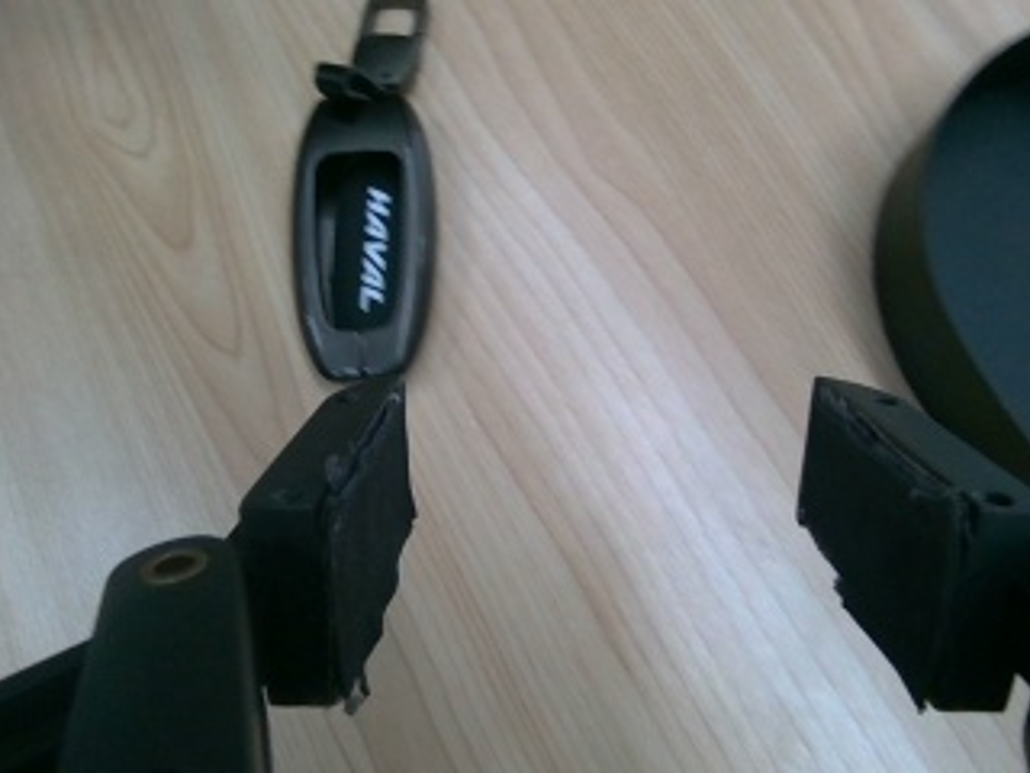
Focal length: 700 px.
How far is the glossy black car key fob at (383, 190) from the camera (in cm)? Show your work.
True size ~ 3.8 cm
Opposite edges: (297, 190), (432, 190)
Size in pixels = 432 - 297 = 135 px
Distance from the camera = focal length * true size / size in pixels = 700 * 3.8 / 135 = 19.7 cm
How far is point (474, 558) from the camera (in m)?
0.187
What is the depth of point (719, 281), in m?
0.209
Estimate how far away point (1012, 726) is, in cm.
17.5
